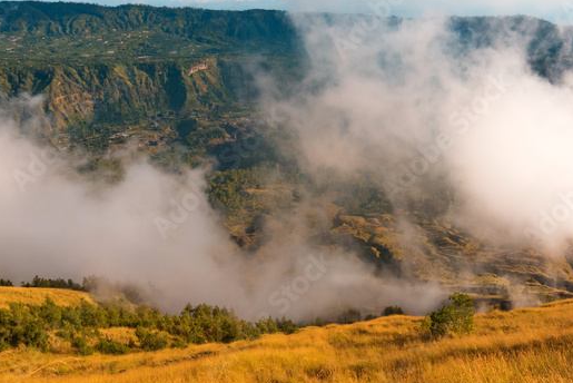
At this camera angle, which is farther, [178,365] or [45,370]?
[45,370]

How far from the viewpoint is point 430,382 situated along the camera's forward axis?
25.3 ft

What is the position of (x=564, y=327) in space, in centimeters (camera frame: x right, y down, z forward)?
(1022, 496, 1488)

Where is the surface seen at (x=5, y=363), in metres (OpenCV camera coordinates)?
(-15.45, 9.57, 25.93)

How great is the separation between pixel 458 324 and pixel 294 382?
1459 centimetres

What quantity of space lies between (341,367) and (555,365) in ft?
22.4

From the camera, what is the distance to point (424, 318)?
31.3 metres

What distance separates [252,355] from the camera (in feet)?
56.9

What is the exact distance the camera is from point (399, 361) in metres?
13.0

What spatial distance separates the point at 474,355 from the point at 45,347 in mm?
39782

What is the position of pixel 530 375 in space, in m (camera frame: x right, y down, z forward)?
(3.69, 2.75, 6.20)

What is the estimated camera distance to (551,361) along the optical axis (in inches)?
333

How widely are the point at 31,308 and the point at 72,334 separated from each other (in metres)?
15.8

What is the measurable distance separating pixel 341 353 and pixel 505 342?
6.98m

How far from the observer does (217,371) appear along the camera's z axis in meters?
13.5

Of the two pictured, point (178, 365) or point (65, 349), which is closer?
point (178, 365)

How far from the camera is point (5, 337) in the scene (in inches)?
1499

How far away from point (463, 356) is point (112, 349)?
128 ft

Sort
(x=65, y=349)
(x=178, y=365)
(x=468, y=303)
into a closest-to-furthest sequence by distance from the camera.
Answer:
(x=178, y=365), (x=468, y=303), (x=65, y=349)

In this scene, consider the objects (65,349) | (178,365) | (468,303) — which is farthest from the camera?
(65,349)

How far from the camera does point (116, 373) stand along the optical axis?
2273 centimetres

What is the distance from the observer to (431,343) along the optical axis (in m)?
17.2
